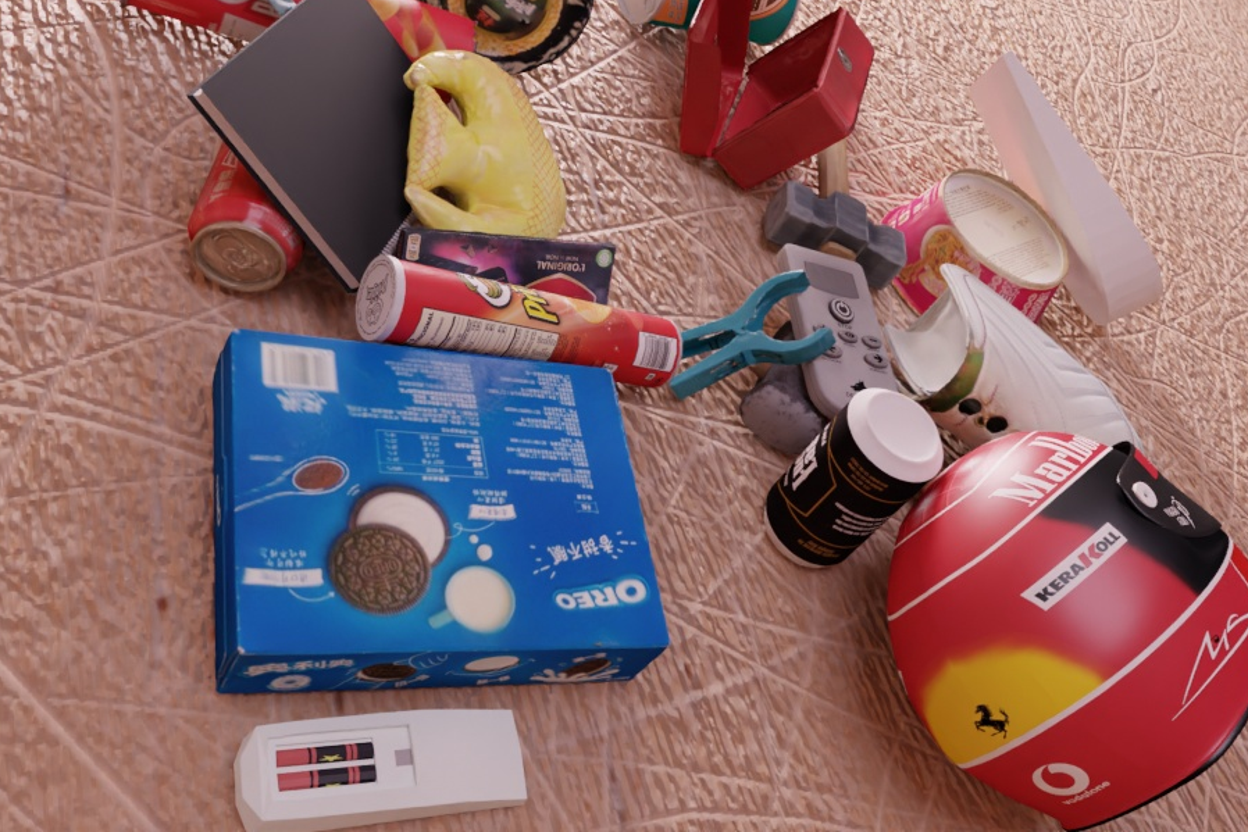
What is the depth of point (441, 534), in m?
0.696
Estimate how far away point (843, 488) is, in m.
0.808
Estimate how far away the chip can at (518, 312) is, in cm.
81.9
